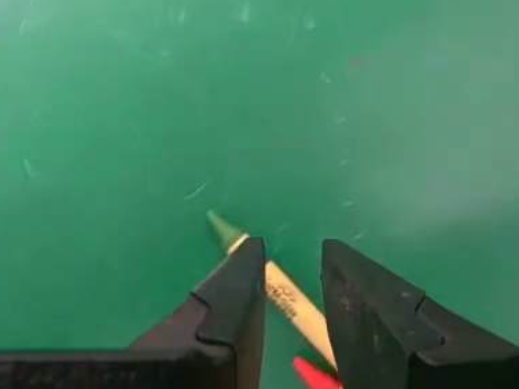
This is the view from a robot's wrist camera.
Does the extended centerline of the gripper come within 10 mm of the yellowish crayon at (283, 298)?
No

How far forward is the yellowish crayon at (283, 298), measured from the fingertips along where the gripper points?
20 mm

